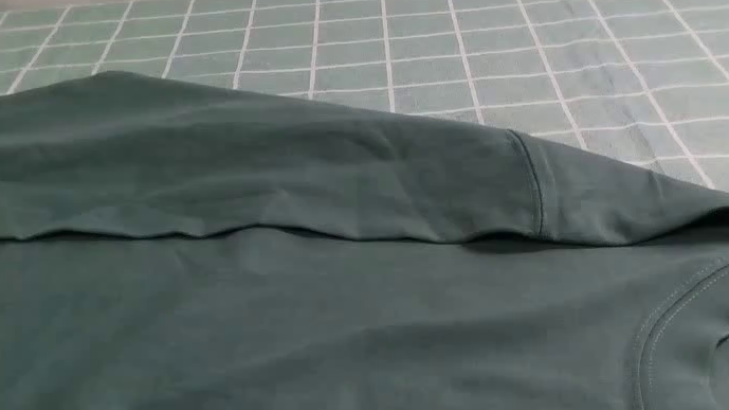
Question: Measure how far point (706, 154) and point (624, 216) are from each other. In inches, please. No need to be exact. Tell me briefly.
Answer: A string stretched from point (706, 154) to point (624, 216) would measure 3 inches.

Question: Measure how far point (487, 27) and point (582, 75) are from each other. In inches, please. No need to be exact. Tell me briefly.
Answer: A string stretched from point (487, 27) to point (582, 75) would measure 4 inches.

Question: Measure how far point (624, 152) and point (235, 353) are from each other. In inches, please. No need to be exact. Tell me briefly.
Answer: A string stretched from point (624, 152) to point (235, 353) would measure 9 inches.

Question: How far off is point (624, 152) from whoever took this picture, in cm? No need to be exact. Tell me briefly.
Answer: The distance between the lens and point (624, 152) is 48 centimeters.

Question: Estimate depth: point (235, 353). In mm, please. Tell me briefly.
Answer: Looking through the camera, point (235, 353) is about 374 millimeters away.

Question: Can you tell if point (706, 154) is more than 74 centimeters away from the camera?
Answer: no

